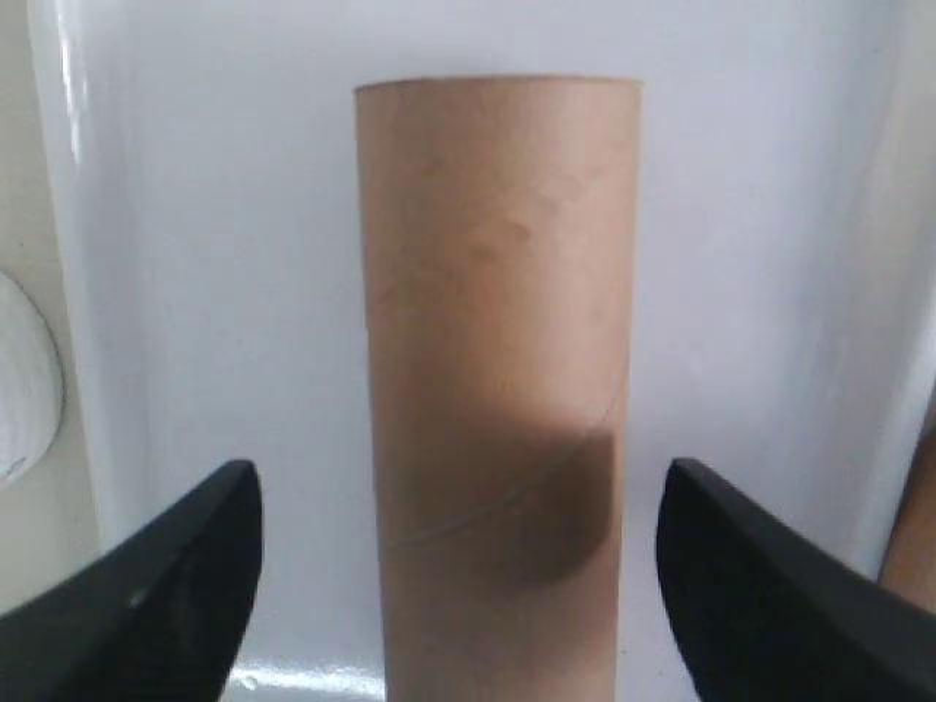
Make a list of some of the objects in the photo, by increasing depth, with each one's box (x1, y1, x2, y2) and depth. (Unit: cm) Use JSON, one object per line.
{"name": "brown cardboard tube", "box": [880, 431, 936, 613], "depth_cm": 15.0}
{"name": "white plastic tray", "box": [31, 0, 936, 702], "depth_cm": 16.7}

